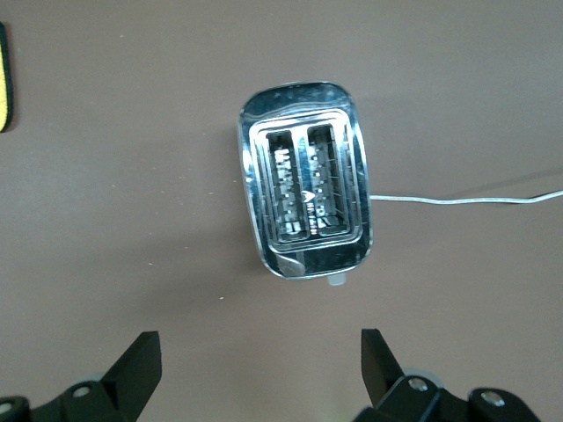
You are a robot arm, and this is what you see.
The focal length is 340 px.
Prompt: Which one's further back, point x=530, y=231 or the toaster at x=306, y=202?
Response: point x=530, y=231

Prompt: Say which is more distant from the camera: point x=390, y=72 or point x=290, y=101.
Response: point x=390, y=72

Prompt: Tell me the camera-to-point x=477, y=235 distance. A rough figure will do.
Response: about 625 mm

